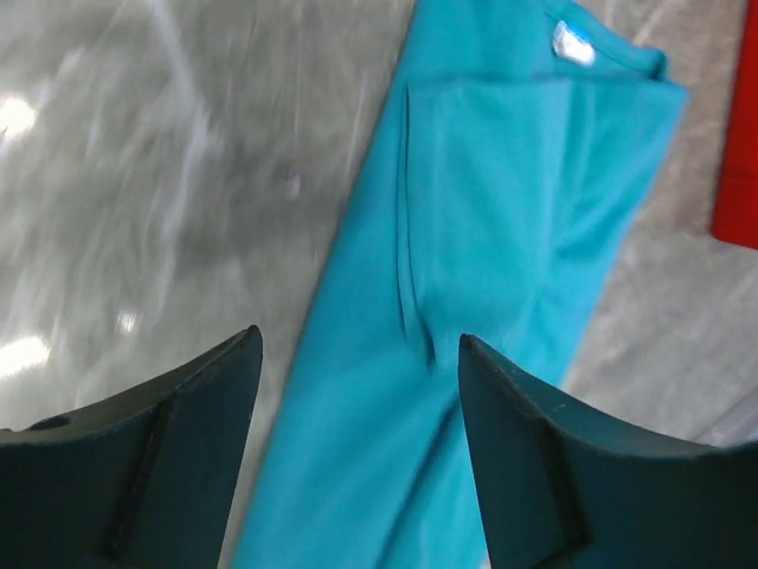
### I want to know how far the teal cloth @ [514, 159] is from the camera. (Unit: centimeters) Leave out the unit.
24

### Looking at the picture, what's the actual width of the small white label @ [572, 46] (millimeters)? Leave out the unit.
17

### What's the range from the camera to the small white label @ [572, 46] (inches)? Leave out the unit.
10

